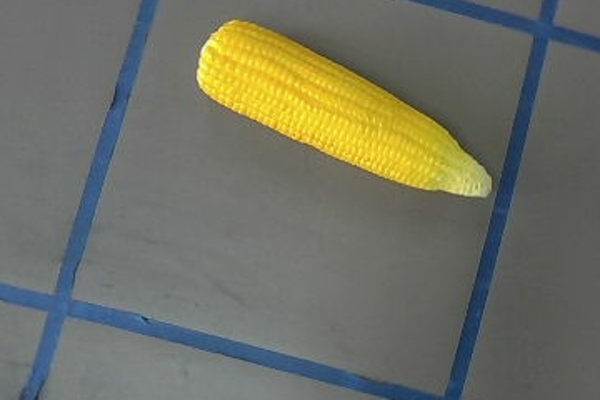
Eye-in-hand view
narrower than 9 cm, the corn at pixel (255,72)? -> yes
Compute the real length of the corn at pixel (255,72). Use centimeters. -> 18.1
